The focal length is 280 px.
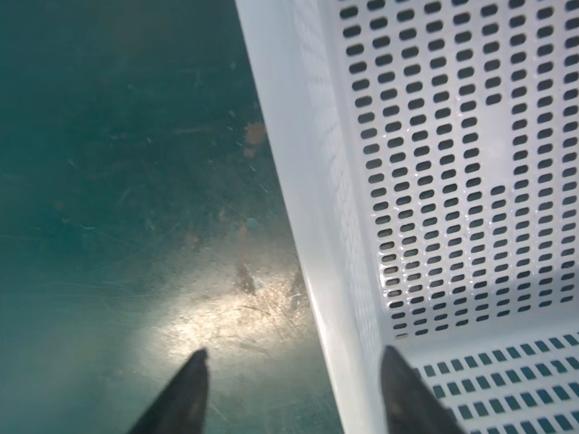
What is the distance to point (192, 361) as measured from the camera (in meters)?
0.085

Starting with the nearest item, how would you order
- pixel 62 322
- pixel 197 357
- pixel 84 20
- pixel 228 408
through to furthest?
pixel 197 357
pixel 84 20
pixel 62 322
pixel 228 408

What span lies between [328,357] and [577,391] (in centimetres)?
19.3

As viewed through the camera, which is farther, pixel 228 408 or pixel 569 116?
pixel 228 408

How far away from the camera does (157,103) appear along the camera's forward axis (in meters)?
0.178

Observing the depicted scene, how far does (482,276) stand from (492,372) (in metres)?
0.063

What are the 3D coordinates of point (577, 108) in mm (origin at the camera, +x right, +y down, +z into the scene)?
(188, -67, 181)

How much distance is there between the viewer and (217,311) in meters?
0.224

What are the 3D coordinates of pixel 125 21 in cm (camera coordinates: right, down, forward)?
(-9.8, -11.0, 16.4)

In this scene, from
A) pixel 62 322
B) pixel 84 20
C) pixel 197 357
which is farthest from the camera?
pixel 62 322

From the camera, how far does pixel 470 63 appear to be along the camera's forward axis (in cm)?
17.1

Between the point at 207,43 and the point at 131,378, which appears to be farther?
the point at 131,378

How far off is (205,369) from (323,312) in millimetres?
45

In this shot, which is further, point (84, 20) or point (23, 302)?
point (23, 302)

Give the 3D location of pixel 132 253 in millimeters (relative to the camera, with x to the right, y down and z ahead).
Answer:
(-116, 25, 208)

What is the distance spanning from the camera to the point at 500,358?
210 millimetres

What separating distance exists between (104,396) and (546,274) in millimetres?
374

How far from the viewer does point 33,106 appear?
6.97 inches

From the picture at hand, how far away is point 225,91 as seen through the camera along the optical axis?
176 mm

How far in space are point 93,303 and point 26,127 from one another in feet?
0.412

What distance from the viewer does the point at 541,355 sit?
0.677 ft

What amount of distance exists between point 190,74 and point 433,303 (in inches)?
9.16

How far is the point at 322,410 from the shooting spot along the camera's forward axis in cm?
25.6
